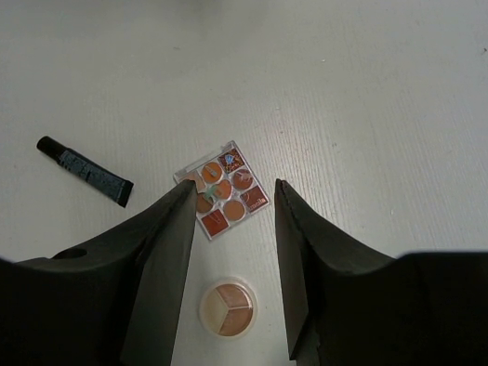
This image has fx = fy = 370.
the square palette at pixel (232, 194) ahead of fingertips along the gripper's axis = 4 in
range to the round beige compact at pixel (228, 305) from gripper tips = 8 in
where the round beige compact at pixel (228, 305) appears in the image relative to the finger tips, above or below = Below
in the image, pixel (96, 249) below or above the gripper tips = Below
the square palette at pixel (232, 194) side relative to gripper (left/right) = Left
